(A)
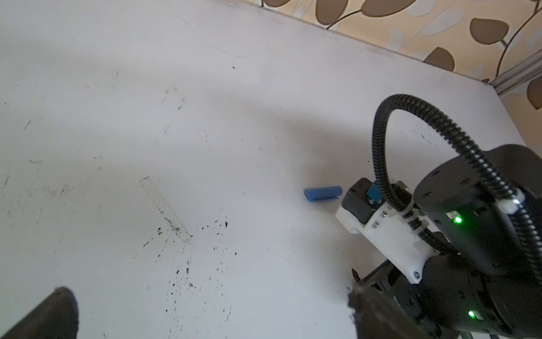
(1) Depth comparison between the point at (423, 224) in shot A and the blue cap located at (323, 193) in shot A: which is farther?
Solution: blue cap located at (323, 193) in shot A
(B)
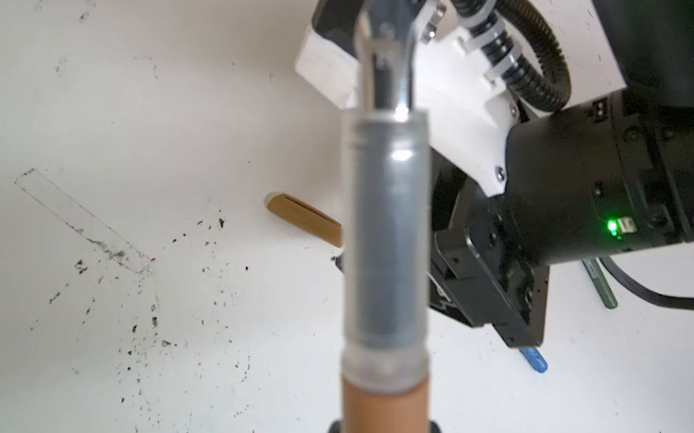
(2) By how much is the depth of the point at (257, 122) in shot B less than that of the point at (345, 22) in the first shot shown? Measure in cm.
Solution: 30.8
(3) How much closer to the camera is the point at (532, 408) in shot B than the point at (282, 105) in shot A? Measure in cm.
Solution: 11.8
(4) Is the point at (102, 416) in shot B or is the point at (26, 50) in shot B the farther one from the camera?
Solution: point at (26, 50) in shot B
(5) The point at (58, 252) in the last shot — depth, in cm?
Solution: 27.3
